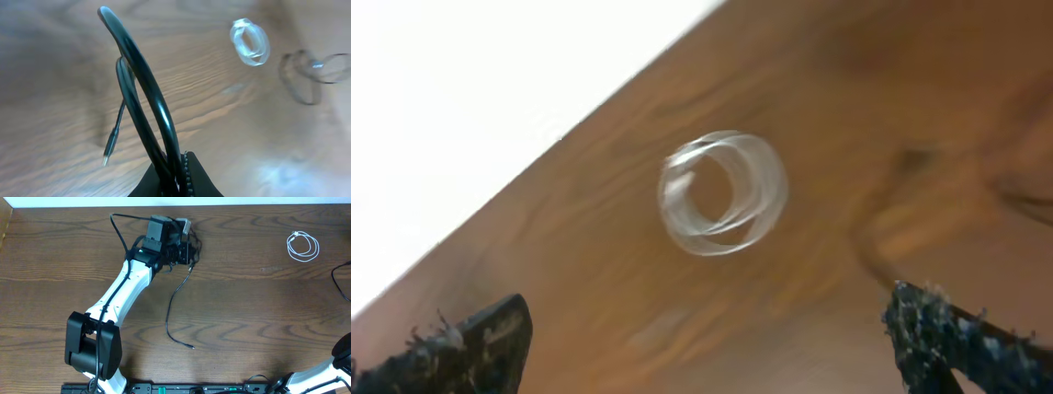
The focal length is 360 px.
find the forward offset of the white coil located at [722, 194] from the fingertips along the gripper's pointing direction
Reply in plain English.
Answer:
The gripper's remaining advance to be level with the white coil located at [722, 194] is 0.283 m.
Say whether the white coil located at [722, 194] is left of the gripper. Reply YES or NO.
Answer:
NO
